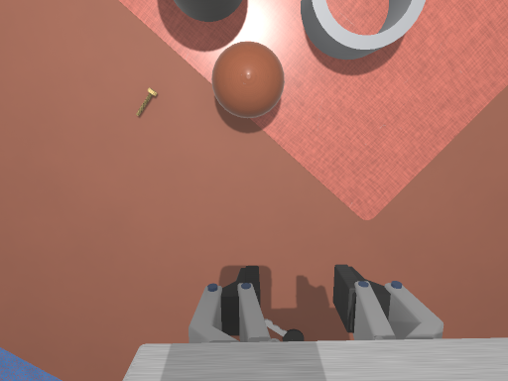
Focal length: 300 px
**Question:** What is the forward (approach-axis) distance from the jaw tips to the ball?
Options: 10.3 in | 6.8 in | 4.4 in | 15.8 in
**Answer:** 4.4 in

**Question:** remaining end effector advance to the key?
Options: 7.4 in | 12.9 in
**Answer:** 7.4 in

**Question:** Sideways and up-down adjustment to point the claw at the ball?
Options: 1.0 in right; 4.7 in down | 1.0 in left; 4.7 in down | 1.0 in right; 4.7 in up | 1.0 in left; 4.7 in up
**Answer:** 1.0 in left; 4.7 in up

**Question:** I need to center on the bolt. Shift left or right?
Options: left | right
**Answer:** left

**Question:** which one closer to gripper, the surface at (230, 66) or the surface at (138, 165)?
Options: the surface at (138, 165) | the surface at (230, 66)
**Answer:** the surface at (230, 66)

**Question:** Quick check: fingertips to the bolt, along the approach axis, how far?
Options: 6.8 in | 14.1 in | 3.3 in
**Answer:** 6.8 in

